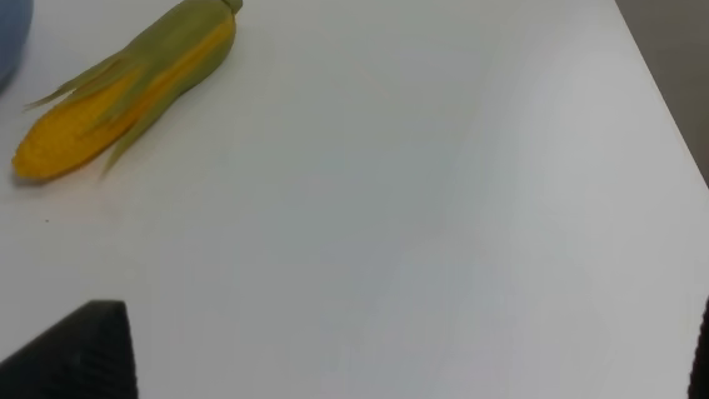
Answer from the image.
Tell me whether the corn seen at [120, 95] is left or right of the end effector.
left
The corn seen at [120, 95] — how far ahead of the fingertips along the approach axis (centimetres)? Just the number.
36.6
